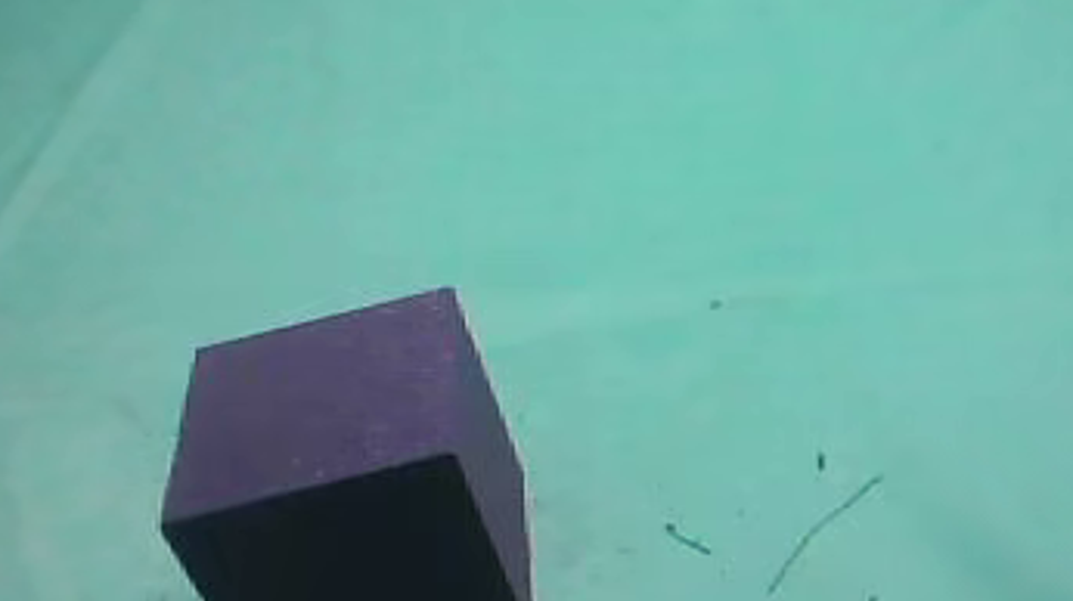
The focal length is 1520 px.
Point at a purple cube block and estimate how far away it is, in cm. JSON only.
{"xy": [345, 515], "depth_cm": 28.3}
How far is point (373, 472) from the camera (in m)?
0.28
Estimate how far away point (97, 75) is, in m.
0.59
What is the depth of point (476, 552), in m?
0.29
